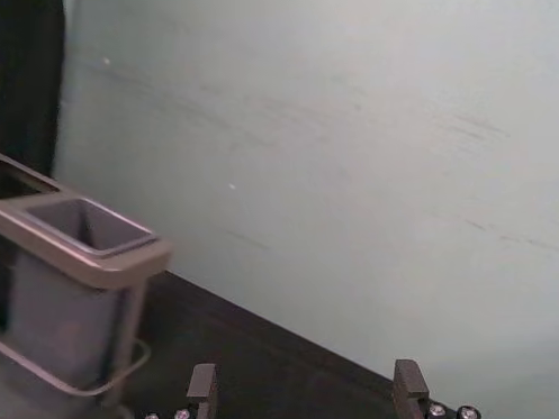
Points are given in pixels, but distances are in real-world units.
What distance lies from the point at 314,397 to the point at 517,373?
485 millimetres

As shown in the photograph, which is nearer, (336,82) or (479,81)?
(479,81)

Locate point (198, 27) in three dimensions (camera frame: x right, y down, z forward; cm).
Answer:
(-14.5, -32.6, 79.0)

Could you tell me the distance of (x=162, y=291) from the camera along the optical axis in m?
0.506

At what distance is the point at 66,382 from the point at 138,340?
0.184 meters

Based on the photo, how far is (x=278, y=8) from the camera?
73.6 cm

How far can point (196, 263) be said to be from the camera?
0.899 meters

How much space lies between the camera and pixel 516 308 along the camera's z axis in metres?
0.708

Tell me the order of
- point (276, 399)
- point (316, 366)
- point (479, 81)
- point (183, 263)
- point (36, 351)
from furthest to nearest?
point (183, 263) → point (479, 81) → point (316, 366) → point (276, 399) → point (36, 351)

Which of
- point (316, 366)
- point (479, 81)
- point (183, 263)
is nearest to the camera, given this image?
point (316, 366)

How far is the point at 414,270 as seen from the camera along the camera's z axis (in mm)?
753

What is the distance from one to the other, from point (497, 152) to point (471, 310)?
0.862 feet

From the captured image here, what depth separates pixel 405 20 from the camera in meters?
0.677

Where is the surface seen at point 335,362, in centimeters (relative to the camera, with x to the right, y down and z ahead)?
(6.1, 16.7, 48.1)

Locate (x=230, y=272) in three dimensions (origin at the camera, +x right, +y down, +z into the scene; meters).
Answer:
(-0.098, 0.125, 0.877)

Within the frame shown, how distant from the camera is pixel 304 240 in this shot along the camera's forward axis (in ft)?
2.660

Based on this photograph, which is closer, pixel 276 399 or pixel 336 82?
pixel 276 399

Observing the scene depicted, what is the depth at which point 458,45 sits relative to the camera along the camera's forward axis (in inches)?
25.98

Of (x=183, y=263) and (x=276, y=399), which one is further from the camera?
(x=183, y=263)

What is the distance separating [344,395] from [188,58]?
638mm

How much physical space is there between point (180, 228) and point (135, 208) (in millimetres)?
111

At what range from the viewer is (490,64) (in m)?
0.651

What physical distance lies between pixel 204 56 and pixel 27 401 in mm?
663
